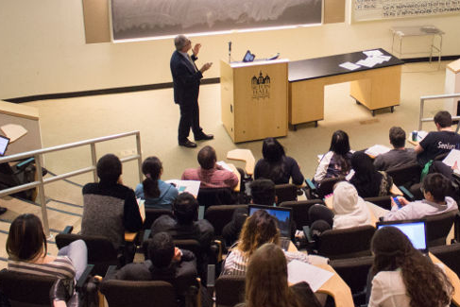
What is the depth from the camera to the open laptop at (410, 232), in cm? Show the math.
Edges: (378, 224), (427, 251)
Real size parallel to the image plane ≈ 36.7 cm
Size in pixels = √((427 - 378)² + (251 - 224)²) = 56 px
Focal length ≈ 720 px
Distance = focal length × real size / size in pixels = 720 × 36.7 / 56 = 471.9 cm
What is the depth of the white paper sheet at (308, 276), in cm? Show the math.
Edges: (287, 264), (333, 276)
Real size parallel to the image plane ≈ 27.8 cm
Size in pixels = √((333 - 287)² + (276 - 264)²) = 48 px
Distance = focal length × real size / size in pixels = 720 × 27.8 / 48 = 417.0 cm
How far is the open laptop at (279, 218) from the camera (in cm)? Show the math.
Edges: (248, 214), (292, 220)
Real size parallel to the image plane ≈ 30.9 cm
Size in pixels = √((292 - 248)² + (220 - 214)²) = 44 px
Distance = focal length × real size / size in pixels = 720 × 30.9 / 44 = 505.6 cm
